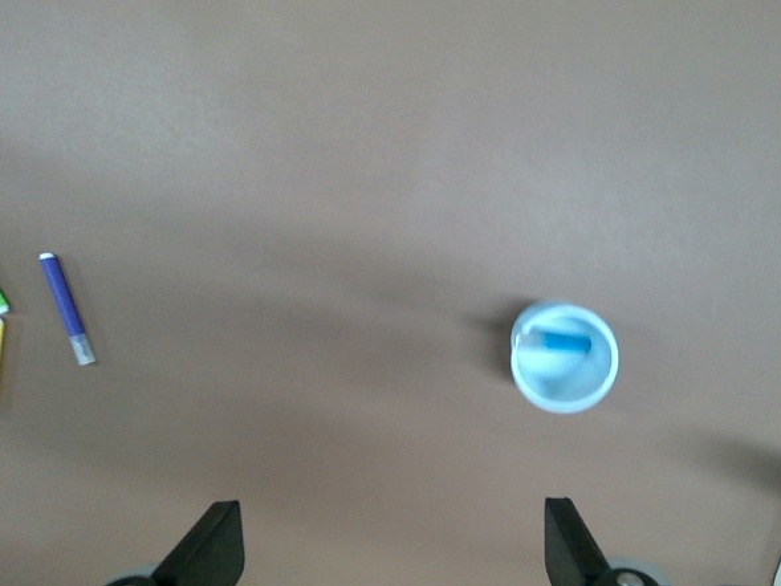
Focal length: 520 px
Before grasping the blue marker located at 569,342, does the gripper need to go left? (Y/N) Answer: N
Is the gripper going to be short of the blue marker located at 569,342 even after moving 0.2 meters in the direction it points? (Y/N) Answer: Y
